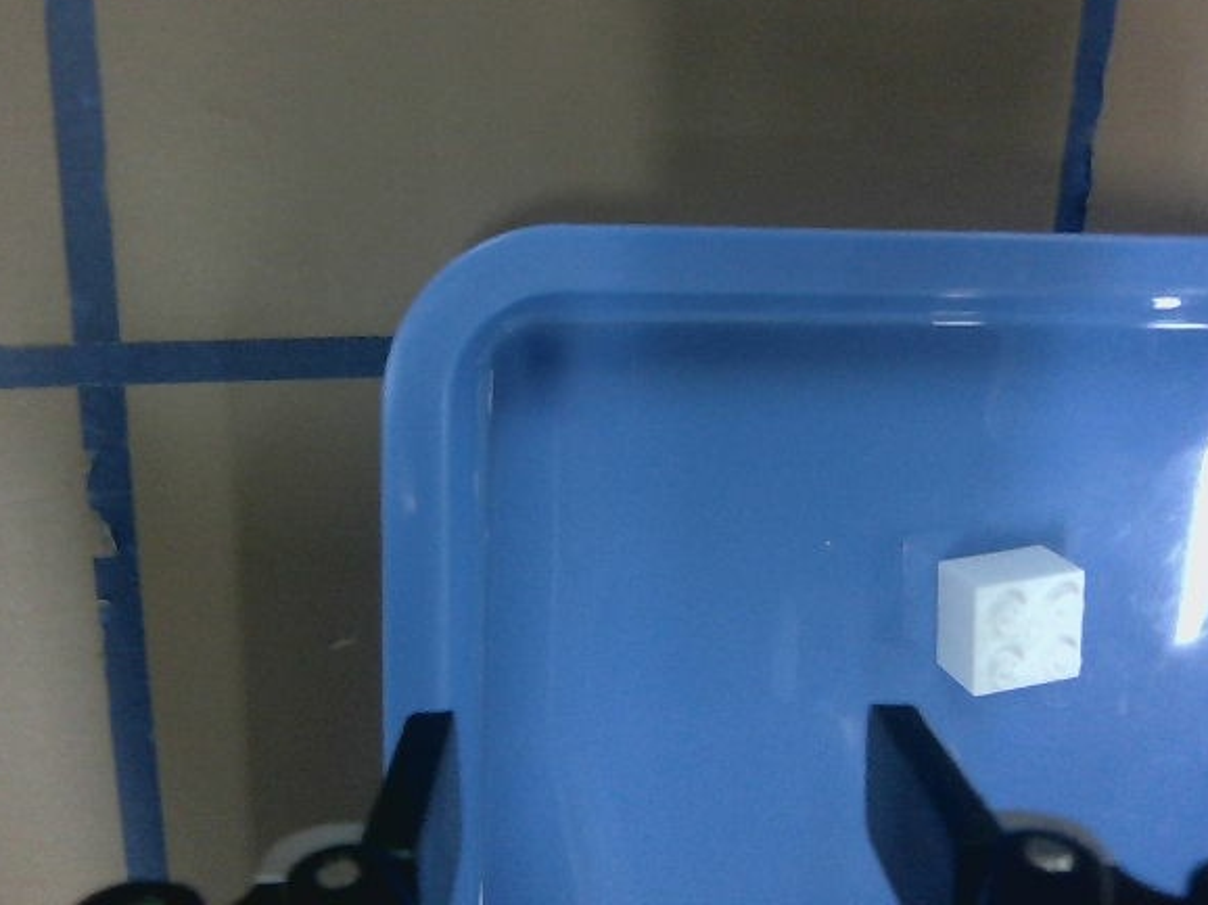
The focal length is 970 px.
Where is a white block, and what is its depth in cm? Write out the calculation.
Position in the image: (1012, 602)
Edge pixels: (939, 620), (1081, 620)
Size in the image = 1081 - 939 = 142 px
True size ≈ 3.7 cm
Depth = focal length · true size / size in the image = 970 · 3.7 / 142 = 25.3 cm
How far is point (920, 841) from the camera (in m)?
0.127
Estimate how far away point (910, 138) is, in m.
0.241
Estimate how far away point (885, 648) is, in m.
0.272
